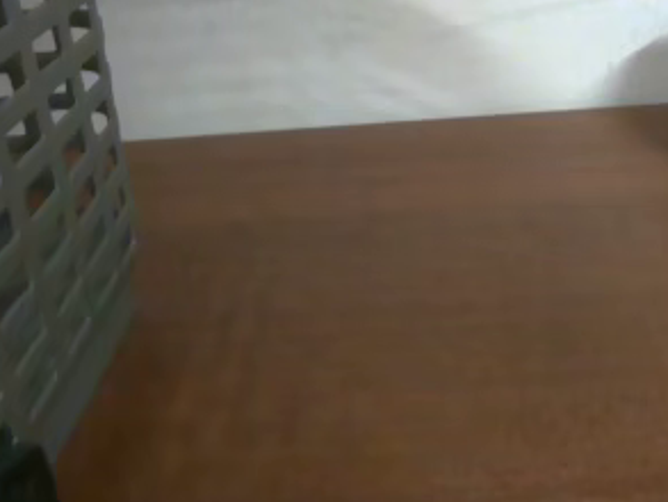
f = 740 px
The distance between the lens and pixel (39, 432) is 30 cm.
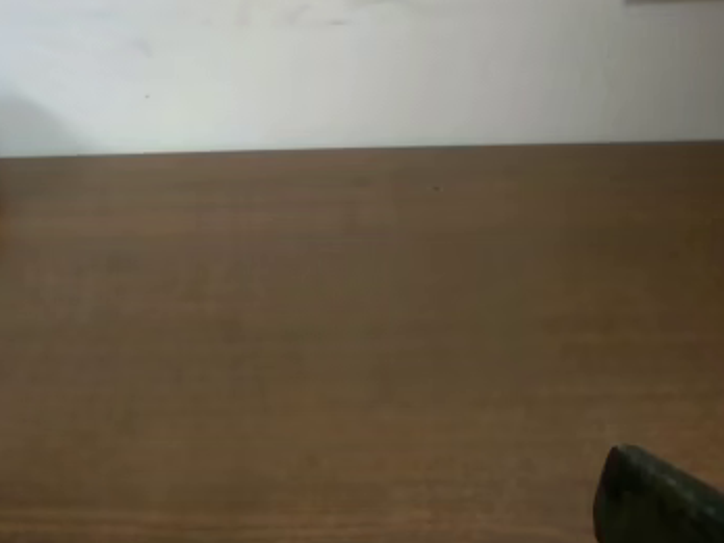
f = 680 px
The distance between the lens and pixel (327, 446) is 33 cm.
